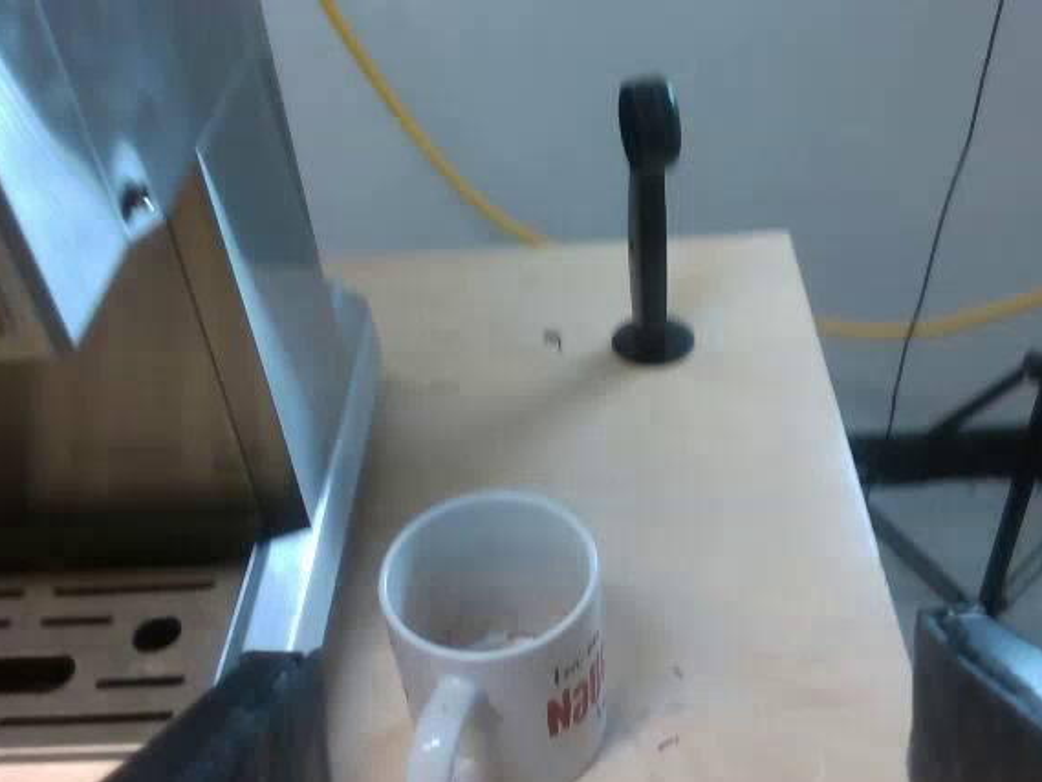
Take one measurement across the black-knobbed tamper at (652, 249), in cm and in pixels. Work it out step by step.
Real span ≈ 16.7 cm
Endpoints: (652, 77), (652, 365)
Span in pixels = 365 − 77 = 288 px
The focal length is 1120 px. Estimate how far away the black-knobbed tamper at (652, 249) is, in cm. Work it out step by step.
Distance from the camera = focal length × real span / span in pixels = 1120 × 16.7 / 288 = 64.9 cm
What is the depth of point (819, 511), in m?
0.564
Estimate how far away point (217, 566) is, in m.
0.475
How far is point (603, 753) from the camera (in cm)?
46.5
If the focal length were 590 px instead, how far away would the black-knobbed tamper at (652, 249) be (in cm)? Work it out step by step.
Distance from the camera = focal length × real span / span in pixels = 590 × 16.7 / 288 = 34.2 cm
